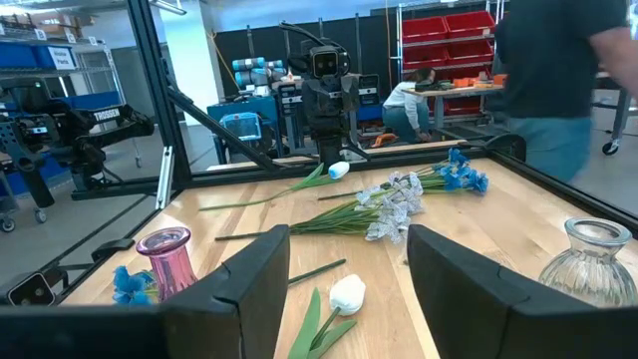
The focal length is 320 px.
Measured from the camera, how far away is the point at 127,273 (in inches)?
14.95

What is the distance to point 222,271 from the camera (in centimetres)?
7.0

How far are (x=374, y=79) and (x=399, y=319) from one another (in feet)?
1.400

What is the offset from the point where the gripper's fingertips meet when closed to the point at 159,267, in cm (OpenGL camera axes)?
(-12.0, -4.0, -10.9)

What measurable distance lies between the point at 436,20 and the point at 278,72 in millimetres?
2234

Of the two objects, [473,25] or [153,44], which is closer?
[153,44]

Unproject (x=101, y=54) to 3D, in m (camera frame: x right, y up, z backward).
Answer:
(-2.997, 1.739, -4.373)

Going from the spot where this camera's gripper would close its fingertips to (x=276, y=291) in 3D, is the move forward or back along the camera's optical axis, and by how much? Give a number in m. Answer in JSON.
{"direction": "back", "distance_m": 0.022}

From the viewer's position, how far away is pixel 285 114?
2.779m

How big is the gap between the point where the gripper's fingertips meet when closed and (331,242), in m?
0.365

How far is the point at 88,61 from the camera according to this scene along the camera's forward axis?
13.809 feet

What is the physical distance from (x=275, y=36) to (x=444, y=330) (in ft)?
15.636

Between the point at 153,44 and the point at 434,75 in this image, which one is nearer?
the point at 153,44

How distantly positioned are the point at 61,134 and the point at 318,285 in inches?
28.43

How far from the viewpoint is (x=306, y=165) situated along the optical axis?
796mm

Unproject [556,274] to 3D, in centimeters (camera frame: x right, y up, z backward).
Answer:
(18.7, -7.4, -25.2)

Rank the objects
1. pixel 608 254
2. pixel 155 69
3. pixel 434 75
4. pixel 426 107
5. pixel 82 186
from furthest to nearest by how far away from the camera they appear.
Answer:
pixel 434 75
pixel 426 107
pixel 82 186
pixel 155 69
pixel 608 254

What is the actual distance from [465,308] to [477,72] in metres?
4.556

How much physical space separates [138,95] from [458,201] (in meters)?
5.246

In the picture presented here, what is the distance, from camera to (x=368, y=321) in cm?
31.9

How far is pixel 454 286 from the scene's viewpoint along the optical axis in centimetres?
7.6

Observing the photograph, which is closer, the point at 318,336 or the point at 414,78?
the point at 318,336

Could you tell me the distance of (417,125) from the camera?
327.1 cm

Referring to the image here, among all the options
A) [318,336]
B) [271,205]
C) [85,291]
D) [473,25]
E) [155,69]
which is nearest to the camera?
[318,336]

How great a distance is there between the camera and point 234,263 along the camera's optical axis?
0.244 feet

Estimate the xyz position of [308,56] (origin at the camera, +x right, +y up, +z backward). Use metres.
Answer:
(-0.021, 0.235, -0.606)

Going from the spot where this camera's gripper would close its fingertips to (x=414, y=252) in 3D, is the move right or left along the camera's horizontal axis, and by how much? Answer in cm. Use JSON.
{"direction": "right", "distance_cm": 1.8}
